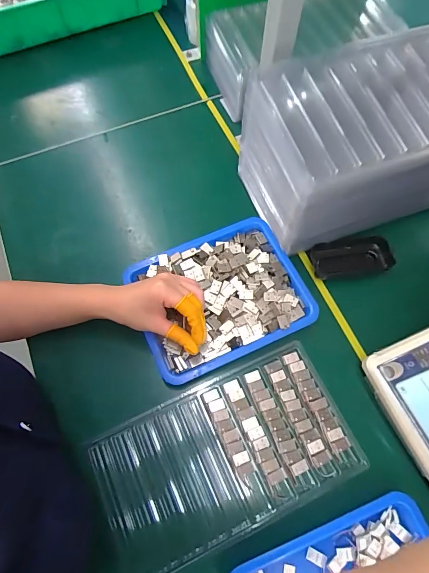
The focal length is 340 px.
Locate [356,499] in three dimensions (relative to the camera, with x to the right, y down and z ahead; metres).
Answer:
(0.159, 0.239, 0.372)

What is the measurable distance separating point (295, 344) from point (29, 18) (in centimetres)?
75.3

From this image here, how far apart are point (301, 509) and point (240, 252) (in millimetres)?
319

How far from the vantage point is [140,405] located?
420mm

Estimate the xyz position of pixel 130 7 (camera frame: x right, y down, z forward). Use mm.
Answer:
(-169, -555, 702)

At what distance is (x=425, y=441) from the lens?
1.207 ft

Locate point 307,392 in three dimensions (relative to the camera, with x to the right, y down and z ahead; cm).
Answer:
(11.4, 13.1, 41.4)

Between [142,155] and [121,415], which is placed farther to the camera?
[142,155]

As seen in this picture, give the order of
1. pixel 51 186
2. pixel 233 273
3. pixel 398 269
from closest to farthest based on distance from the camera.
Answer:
1. pixel 233 273
2. pixel 398 269
3. pixel 51 186

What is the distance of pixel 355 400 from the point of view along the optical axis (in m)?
0.43

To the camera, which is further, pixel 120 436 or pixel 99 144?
pixel 99 144

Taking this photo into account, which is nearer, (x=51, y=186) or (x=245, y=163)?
(x=245, y=163)

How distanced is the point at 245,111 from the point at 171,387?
36.4 cm

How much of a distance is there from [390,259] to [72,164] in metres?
0.53

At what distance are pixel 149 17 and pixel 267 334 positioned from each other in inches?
28.42

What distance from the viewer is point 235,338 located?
16.94 inches

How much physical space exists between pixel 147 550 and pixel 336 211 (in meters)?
0.44

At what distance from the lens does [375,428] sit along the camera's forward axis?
16.03 inches

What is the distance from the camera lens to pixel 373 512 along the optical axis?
35.2cm

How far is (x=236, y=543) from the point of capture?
13.87 inches

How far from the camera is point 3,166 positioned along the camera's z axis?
568mm

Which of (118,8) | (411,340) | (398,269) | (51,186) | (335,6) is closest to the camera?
(411,340)

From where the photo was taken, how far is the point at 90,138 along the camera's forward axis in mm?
594
